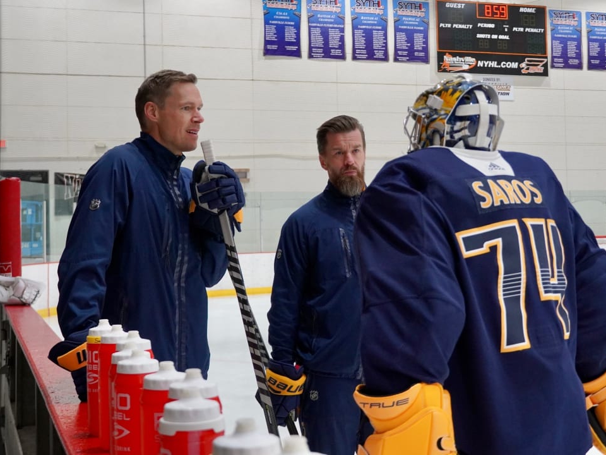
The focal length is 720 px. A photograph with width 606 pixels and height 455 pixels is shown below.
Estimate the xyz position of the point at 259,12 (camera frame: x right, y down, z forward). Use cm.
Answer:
(-73, -363, 1215)

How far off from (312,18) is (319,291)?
34.2ft

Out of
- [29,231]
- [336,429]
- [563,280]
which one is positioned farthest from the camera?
[29,231]

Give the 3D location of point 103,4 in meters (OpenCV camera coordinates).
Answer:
(-3.16, -3.53, 11.49)

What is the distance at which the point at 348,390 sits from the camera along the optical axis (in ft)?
7.66

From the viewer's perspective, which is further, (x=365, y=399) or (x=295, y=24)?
(x=295, y=24)

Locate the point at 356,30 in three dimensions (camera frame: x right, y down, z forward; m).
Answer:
(0.92, -3.41, 12.36)

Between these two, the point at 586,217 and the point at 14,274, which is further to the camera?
the point at 586,217

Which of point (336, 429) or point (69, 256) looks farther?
point (336, 429)

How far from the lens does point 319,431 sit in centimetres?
228

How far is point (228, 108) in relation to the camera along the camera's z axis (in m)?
12.0

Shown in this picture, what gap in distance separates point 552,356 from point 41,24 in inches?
448

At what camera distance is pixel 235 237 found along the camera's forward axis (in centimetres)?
1080

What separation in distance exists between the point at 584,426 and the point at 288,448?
1016mm

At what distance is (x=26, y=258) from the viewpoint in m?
8.98

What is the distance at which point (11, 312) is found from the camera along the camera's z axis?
146 inches

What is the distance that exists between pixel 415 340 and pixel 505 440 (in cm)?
29

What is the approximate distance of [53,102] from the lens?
11348mm

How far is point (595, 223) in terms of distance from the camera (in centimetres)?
1286

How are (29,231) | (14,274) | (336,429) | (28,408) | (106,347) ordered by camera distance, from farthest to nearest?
(29,231) → (14,274) → (28,408) → (336,429) → (106,347)

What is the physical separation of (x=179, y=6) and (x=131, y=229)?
10872 mm

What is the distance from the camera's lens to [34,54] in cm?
1122

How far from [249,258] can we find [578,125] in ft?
22.7
